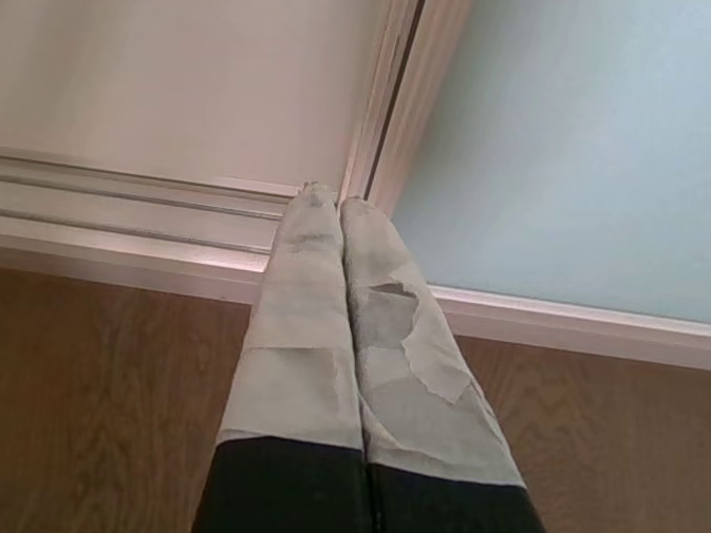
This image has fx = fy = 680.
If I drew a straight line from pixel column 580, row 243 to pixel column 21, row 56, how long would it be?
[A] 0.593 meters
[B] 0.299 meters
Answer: A
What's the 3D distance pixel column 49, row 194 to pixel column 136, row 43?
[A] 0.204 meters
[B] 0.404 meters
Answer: A
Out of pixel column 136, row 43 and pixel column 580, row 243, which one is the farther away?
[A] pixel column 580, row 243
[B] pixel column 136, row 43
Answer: B
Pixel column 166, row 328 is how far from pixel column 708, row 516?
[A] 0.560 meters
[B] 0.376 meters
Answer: A
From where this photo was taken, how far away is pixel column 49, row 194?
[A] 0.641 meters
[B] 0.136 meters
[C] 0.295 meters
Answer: A
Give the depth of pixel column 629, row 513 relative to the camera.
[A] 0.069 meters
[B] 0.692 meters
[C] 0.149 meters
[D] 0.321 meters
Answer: B
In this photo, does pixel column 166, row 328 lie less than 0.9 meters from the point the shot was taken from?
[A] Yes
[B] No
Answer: A
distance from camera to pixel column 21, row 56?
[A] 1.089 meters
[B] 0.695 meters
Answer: B
